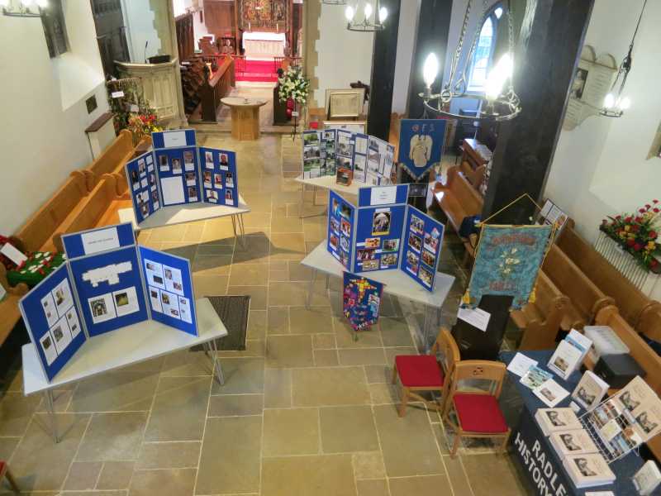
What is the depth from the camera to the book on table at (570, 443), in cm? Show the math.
Opposite edges: (548, 438), (598, 450)
Real span across the view ≈ 38.3 cm
Span in pixels = sqrt((598 - 548)^2 + (450 - 438)^2) = 51 px
Focal length ≈ 480 px
Distance from the camera = focal length * real span / span in pixels = 480 * 38.3 / 51 = 360.5 cm
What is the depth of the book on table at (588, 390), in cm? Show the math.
Opposite edges: (592, 371), (572, 404)
Real span across the view ≈ 31.4 cm
Span in pixels = sqrt((592 - 572)^2 + (404 - 371)^2) = 39 px
Distance from the camera = focal length * real span / span in pixels = 480 * 31.4 / 39 = 386.5 cm
